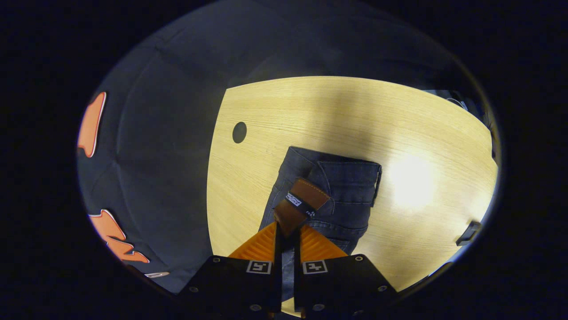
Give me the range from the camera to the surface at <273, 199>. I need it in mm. 242
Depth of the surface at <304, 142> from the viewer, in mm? 210
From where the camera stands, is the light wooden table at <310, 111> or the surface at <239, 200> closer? light wooden table at <310, 111>
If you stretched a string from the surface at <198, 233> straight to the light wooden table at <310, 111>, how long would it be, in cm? 63.1
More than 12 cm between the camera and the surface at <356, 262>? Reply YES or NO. NO.
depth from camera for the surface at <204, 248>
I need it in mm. 496
